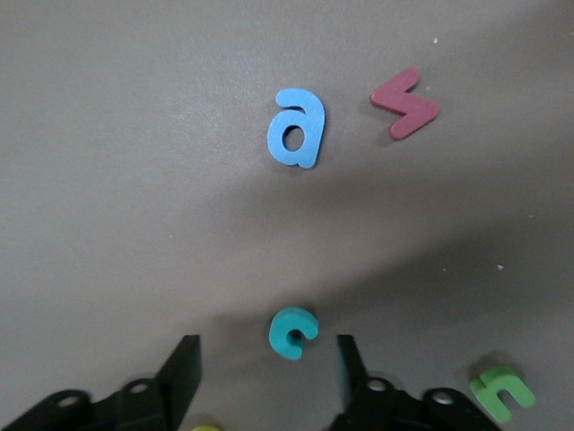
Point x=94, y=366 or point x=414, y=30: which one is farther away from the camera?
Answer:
point x=94, y=366
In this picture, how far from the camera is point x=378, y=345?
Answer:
17.9 centimeters
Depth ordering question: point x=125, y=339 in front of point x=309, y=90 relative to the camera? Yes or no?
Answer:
no
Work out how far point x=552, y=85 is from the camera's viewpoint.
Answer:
15.1 centimeters
